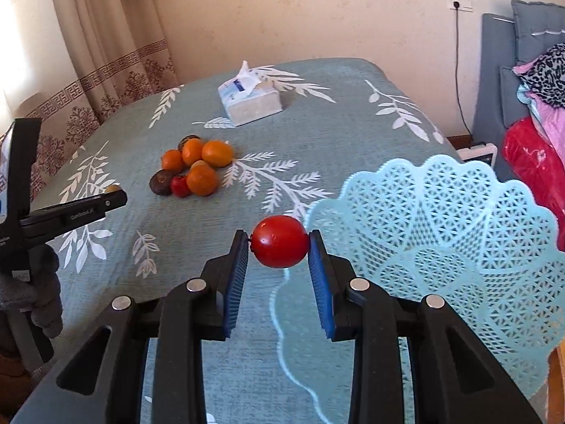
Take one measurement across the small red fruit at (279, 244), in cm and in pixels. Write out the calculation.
True size: about 2.6 cm
Edge pixels: (279, 215), (279, 268)
Size in the image = 268 - 215 = 53 px
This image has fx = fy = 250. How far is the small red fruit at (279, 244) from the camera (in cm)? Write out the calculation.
Distance from the camera = focal length * true size / size in the image = 250 * 2.6 / 53 = 12.3 cm
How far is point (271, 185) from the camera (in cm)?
30.2
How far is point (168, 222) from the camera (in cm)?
28.7
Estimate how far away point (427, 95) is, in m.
1.182
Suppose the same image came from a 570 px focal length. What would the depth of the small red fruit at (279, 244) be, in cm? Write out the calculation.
Distance from the camera = focal length * true size / size in the image = 570 * 2.6 / 53 = 28.0 cm
